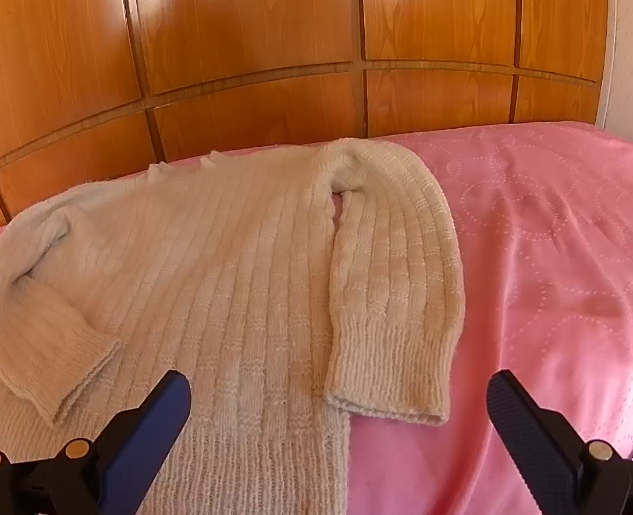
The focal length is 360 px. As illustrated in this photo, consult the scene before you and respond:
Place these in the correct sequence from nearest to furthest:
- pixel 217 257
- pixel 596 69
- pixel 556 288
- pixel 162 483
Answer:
pixel 162 483 < pixel 556 288 < pixel 217 257 < pixel 596 69

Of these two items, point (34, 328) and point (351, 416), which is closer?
point (351, 416)

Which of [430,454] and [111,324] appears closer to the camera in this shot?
[430,454]

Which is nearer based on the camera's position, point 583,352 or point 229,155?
point 583,352

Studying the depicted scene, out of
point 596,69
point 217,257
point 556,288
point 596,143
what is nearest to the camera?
point 556,288

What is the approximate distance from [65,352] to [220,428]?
15.6 cm

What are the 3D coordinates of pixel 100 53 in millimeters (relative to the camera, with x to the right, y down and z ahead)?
(-379, -358, 464)

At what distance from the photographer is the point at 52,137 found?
512 mm

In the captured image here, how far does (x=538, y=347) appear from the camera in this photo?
21.6 cm

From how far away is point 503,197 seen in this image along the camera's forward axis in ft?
1.358

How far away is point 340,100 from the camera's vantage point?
0.629 m

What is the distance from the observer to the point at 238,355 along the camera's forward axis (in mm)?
236

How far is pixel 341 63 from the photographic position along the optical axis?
588 millimetres

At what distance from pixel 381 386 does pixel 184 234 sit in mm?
267

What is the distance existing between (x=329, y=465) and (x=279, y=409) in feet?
0.156

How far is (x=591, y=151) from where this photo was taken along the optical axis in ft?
1.764

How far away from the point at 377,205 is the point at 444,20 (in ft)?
1.600

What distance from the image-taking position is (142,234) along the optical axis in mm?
384

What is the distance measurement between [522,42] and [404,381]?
815 millimetres

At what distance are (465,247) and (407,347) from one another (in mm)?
151

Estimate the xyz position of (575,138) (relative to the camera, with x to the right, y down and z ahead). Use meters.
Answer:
(0.549, -0.265, 0.588)

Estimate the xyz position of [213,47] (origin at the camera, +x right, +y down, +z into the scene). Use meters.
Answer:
(-0.181, -0.360, 0.520)

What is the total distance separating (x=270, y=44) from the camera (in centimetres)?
54.1
